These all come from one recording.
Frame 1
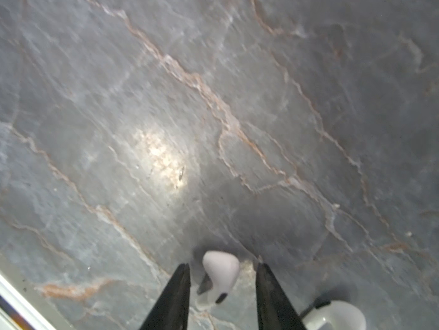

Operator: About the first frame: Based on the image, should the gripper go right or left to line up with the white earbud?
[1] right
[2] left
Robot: [1] right
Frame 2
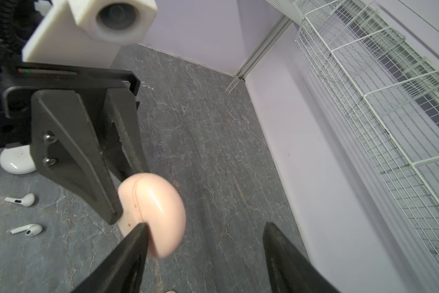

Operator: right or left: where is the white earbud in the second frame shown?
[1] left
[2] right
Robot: [1] left
